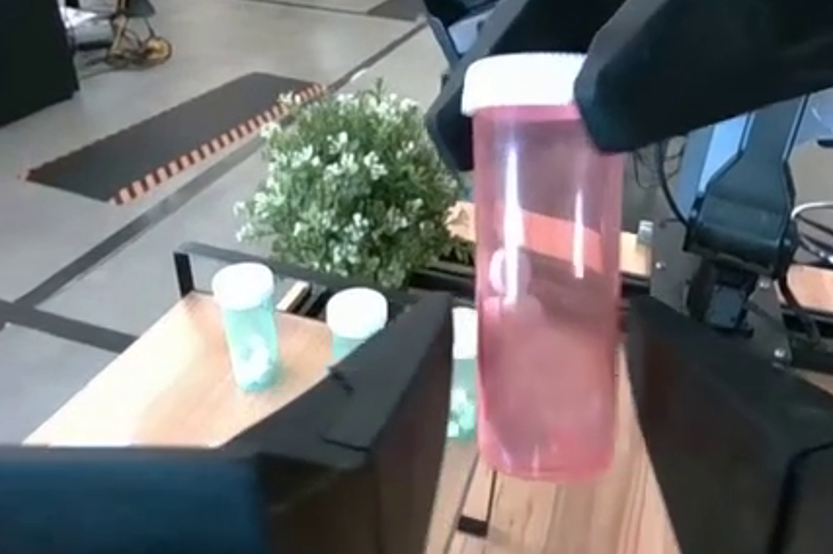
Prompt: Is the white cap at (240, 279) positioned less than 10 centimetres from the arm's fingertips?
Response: No

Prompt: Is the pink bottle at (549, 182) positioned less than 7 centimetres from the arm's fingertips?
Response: Yes

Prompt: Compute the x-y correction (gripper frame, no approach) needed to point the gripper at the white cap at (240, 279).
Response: 13.0 centimetres to the left, 7.5 centimetres down

